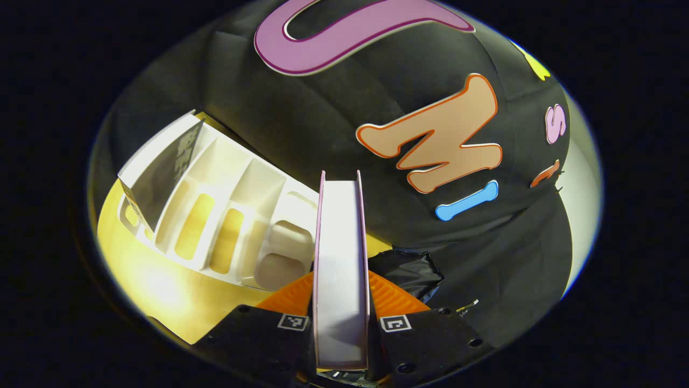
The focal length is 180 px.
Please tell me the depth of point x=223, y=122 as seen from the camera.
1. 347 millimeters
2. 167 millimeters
1

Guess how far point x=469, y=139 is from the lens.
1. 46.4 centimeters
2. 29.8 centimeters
2

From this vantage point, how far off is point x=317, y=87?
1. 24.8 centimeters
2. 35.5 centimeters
1

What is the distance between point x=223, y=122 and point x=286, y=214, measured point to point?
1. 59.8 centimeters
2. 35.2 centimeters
2

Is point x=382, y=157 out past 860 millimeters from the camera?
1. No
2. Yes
1

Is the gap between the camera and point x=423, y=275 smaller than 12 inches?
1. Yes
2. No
2

